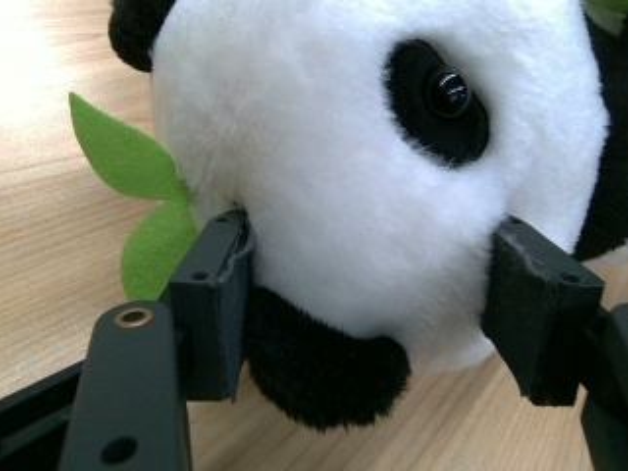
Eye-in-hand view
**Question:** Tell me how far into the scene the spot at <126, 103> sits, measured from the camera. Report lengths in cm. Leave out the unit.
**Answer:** 18.2

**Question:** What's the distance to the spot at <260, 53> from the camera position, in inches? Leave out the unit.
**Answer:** 3.8

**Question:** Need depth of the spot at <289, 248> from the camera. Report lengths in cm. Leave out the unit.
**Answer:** 8.8

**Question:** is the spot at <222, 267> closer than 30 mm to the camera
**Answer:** nope

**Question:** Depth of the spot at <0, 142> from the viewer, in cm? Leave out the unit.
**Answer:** 15.1

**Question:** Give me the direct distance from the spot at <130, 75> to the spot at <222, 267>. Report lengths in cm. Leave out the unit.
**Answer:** 15.6

